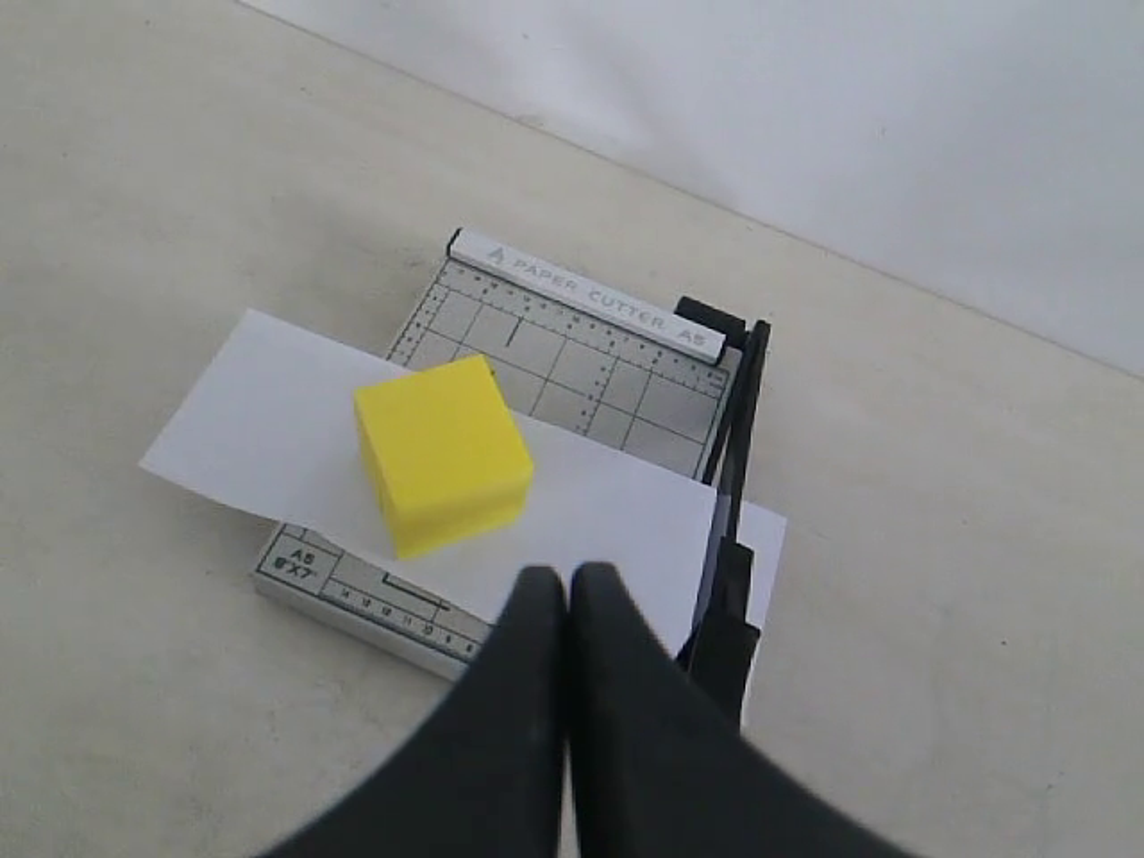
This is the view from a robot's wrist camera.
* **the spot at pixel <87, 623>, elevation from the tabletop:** 0.0 cm
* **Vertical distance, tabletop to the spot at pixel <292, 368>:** 3.7 cm
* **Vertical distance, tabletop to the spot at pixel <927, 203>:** 6.8 cm
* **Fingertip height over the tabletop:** 31.8 cm
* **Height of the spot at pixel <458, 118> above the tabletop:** 0.0 cm
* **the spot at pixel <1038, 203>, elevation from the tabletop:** 9.8 cm
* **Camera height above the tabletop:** 43.7 cm
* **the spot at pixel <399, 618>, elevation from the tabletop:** 3.6 cm
